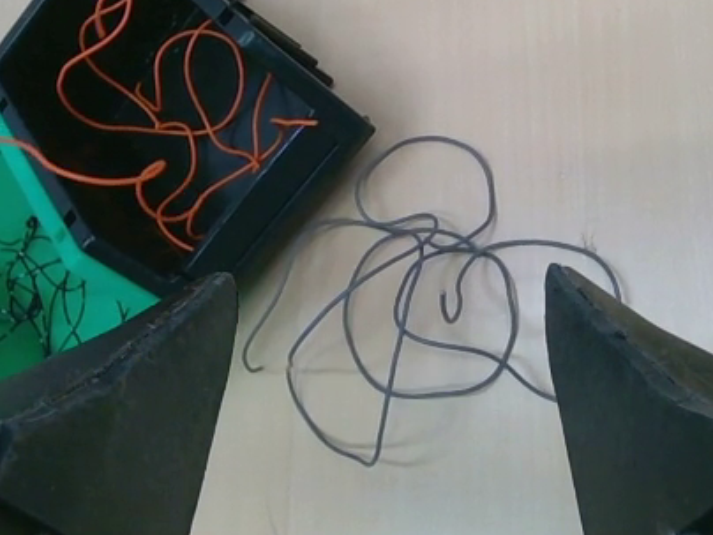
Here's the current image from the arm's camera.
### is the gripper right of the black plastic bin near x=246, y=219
Yep

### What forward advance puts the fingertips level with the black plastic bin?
112 millimeters

